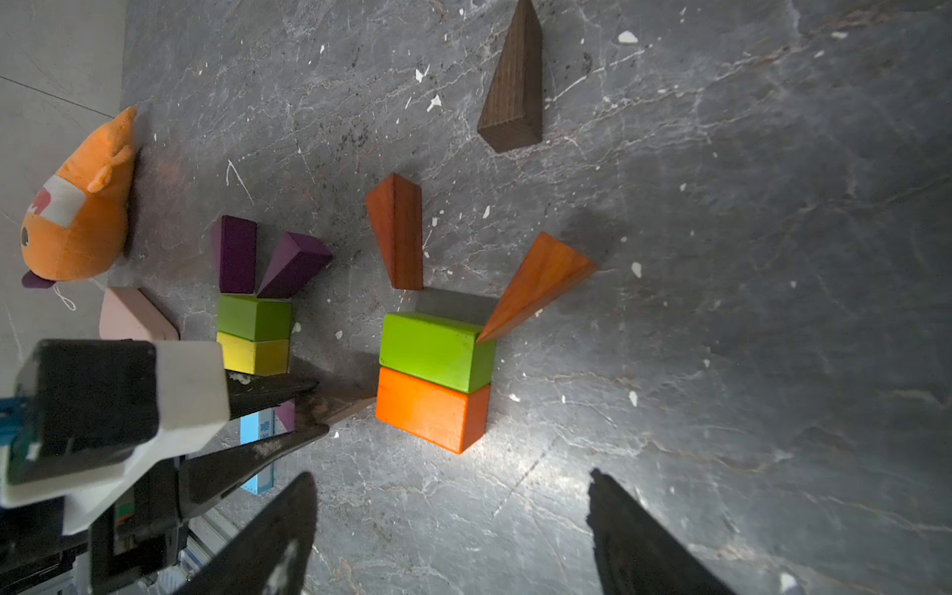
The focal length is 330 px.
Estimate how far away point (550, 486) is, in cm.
17.7
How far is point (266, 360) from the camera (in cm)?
27.2
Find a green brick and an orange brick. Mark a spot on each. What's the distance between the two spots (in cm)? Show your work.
Green brick: pixel (431, 348), depth ≈ 18.1 cm
Orange brick: pixel (434, 412), depth ≈ 17.9 cm
Difference across the image ≈ 3.2 cm
Depth difference = 18.1 - 17.9 = 0.2 cm
Distance = √(difference across the image² + depth difference²) = √(3.2² + 0.2²) = 3.2 cm
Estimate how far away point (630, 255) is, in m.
0.161
